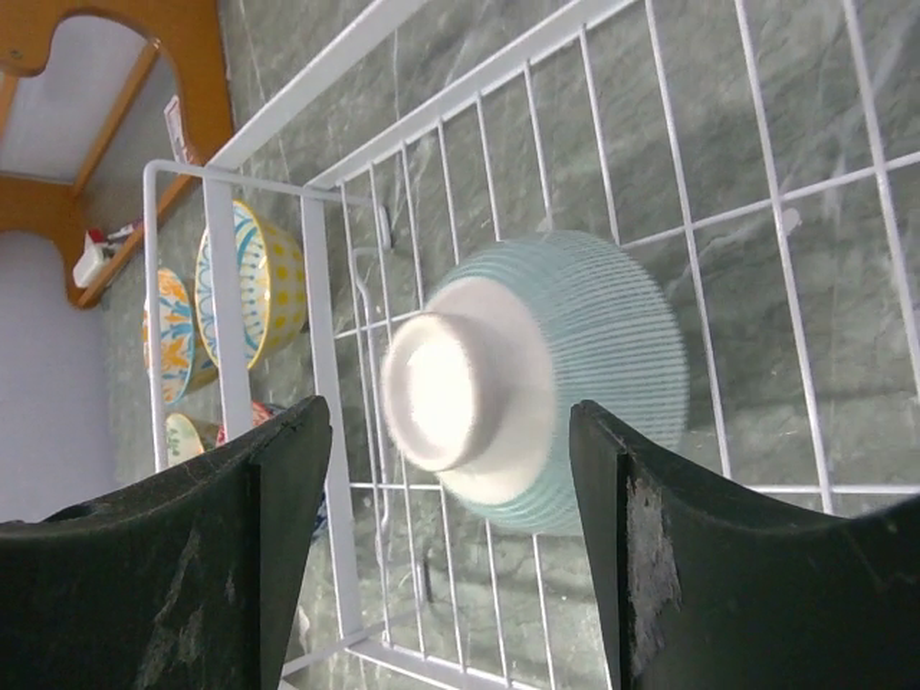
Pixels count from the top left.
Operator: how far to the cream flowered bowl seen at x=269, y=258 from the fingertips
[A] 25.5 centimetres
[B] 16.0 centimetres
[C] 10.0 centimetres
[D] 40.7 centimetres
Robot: [A] 25.5 centimetres
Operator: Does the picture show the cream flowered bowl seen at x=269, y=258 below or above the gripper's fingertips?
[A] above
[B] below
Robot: [A] above
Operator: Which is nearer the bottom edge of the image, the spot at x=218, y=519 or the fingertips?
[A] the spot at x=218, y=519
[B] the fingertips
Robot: [A] the spot at x=218, y=519
